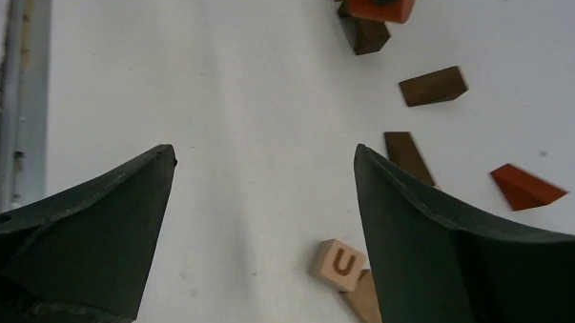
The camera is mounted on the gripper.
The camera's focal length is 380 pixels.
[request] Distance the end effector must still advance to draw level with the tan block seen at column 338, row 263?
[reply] 1.0 cm
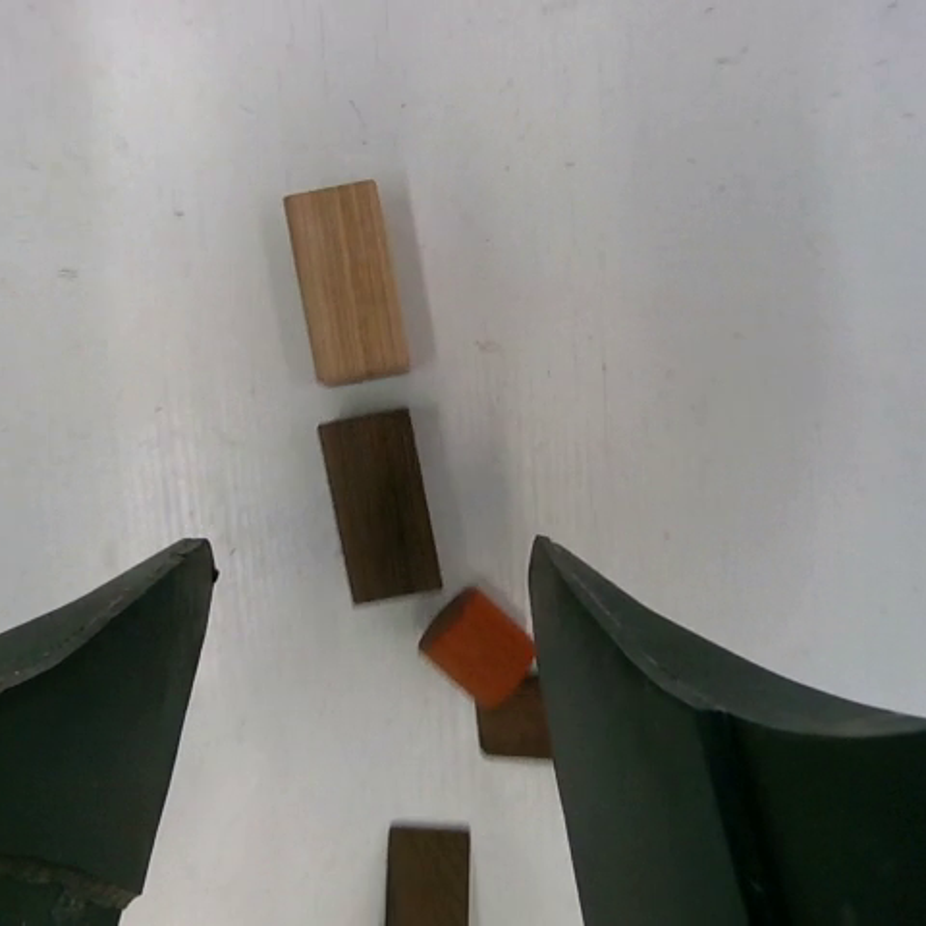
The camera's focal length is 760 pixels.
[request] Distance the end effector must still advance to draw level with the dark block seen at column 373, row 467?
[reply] 7.1 cm
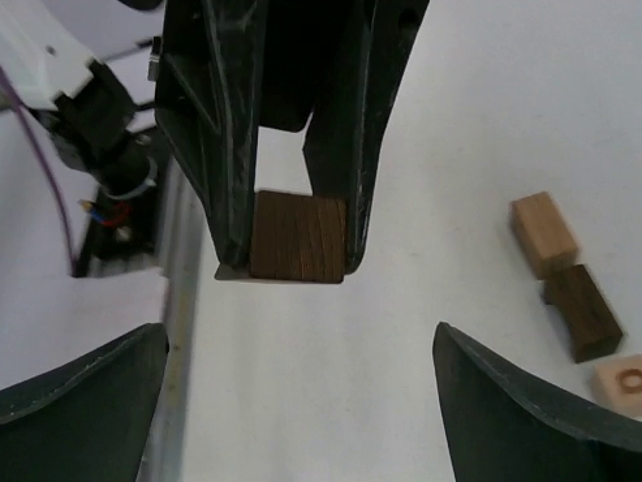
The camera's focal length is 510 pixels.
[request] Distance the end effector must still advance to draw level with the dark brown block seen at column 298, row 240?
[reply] 2.6 cm
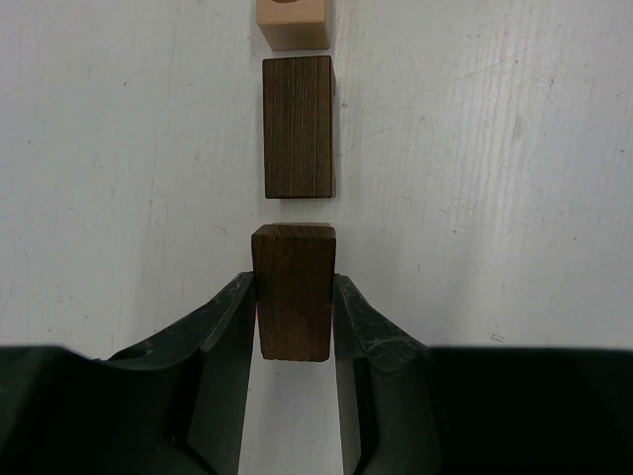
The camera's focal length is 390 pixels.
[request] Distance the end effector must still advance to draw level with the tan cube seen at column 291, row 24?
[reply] 9.3 cm
